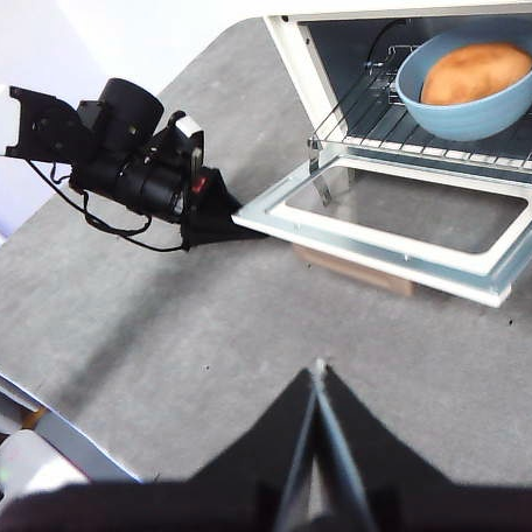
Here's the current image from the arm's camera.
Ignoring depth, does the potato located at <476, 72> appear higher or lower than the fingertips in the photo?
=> The potato located at <476, 72> is higher in the photo.
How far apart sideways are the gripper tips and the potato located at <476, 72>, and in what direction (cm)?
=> My estimate is 12.1 centimeters to the right.
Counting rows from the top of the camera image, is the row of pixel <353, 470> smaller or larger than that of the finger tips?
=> The row number is larger for pixel <353, 470>.
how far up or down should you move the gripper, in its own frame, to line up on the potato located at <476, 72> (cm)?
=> It's 7.3 centimeters up in the gripper's frame.
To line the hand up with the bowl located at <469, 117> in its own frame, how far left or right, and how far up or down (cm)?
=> Move the gripper 11.2 centimeters to the right and 4.2 centimeters up.
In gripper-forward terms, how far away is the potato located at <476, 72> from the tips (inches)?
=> The potato located at <476, 72>: 12.6 inches.
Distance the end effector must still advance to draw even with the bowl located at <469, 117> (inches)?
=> Something like 11.7 inches.
